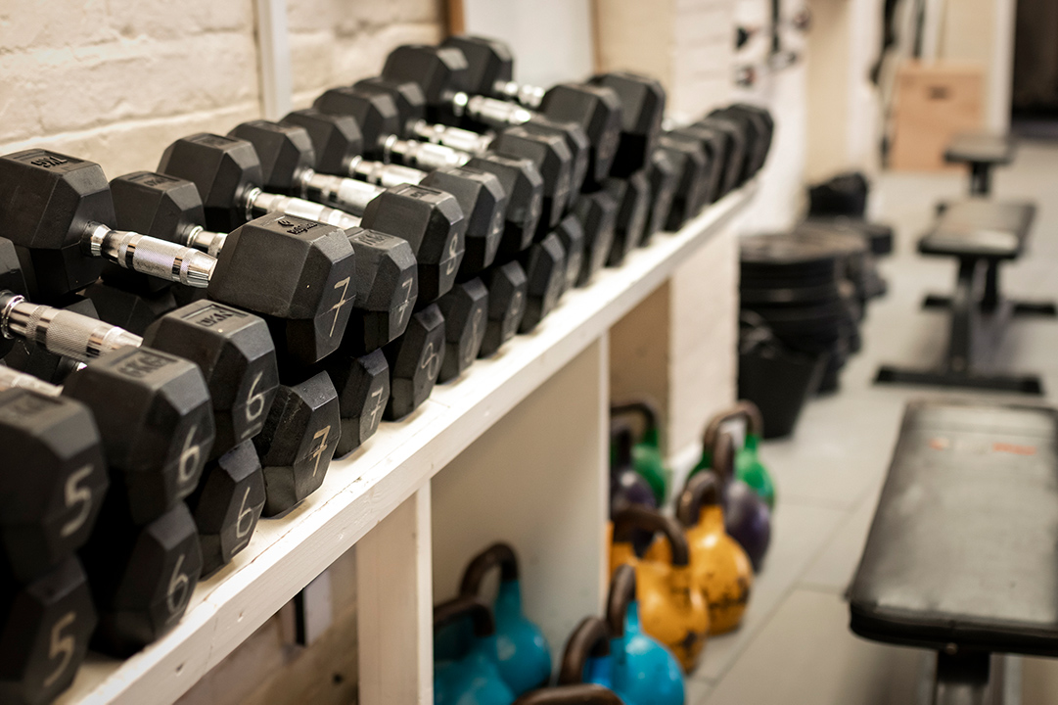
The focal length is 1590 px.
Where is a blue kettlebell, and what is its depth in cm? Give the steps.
Position in the image: (511, 621)
Edge pixels: (485, 548), (534, 688)
Span in pixels = √((534 - 485)² + (688 - 548)²) = 148 px
True span ≈ 18.2 cm
Depth = focal length × true span / span in pixels = 1590 × 18.2 / 148 = 195.5 cm
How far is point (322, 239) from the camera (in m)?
1.205
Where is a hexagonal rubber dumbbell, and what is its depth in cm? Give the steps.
Position in the image: (141, 576)
Edge pixels: (117, 654), (177, 504)
Span in pixels = √((177 - 117)² + (654 - 504)²) = 162 px
True span ≈ 11.1 cm
Depth = focal length × true span / span in pixels = 1590 × 11.1 / 162 = 108.9 cm
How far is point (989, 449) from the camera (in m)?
2.206
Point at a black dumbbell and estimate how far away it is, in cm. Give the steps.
Position in the image: (370, 250)
Edge pixels: (110, 184), (413, 303)
Span in pixels = √((413 - 110)² + (303 - 184)²) = 326 px
True span ≈ 26.5 cm
Depth = focal length × true span / span in pixels = 1590 × 26.5 / 326 = 129.2 cm
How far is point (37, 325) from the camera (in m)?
1.172
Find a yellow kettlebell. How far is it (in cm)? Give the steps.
Position in the image: (663, 585)
Edge pixels: (630, 506), (694, 663)
Span in pixels = √((694 - 630)² + (663 - 506)²) = 170 px
True span ≈ 23.1 cm
Depth = focal length × true span / span in pixels = 1590 × 23.1 / 170 = 216.1 cm
